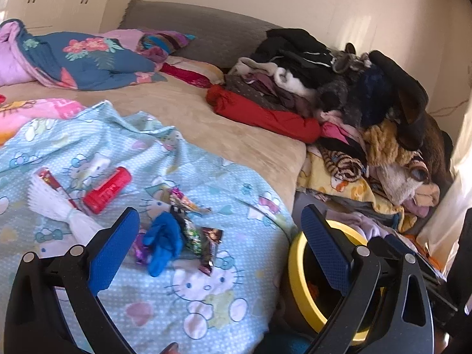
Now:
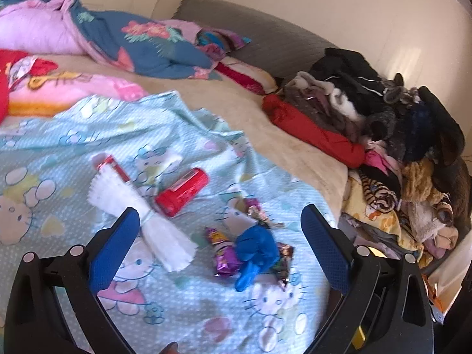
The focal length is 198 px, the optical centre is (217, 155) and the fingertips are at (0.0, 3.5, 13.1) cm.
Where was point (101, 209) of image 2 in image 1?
[40, 214]
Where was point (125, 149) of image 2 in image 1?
[60, 161]
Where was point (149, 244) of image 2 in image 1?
[76, 238]
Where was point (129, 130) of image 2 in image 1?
[64, 144]
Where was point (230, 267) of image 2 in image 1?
[143, 253]
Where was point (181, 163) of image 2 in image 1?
[109, 165]
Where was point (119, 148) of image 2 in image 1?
[55, 161]
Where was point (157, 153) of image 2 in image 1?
[88, 160]
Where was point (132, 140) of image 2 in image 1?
[65, 152]
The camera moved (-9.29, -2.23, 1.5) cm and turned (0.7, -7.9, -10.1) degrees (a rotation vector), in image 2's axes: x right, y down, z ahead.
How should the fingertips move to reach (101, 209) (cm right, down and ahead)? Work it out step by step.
In image 1: (40, 214)
Lens distortion: large, but it has little effect on this depth
Without the rotation = (40, 214) rotated by (-0.7, 7.9, 10.1) degrees = (77, 184)
Disparity in y = 184 - 209 = -25 px
Pixels from centre = 184 - 155 = 29 px
Depth = (focal length * move down - pixels from centre * move ahead) / disparity = (198 * (-2.23) - 29 * 1.5) / (-25) = (-441.54 - 43.5) / (-25) = -485.04 / (-25) = 19.4 cm
Right of the camera: about -13.4 cm
Down from the camera: about 6.2 cm
Offset = (right, down, depth) - fingertips = (-13.4, 6.2, 19.4) - (0.0, 3.5, 13.1) = (-13.4, 2.7, 6.3) cm
Between the fingers? no
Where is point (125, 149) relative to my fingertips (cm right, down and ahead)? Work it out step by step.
In image 1: (60, 161)
Lens distortion: too large to triangulate
Depth: about 29.8 cm
Right of the camera: about -15.0 cm
Down from the camera: about -1.1 cm
Offset = (right, down, depth) - fingertips = (-15.0, -1.1, 29.8) - (0.0, 3.5, 13.1) = (-15.0, -4.6, 16.7) cm
Between the fingers? no
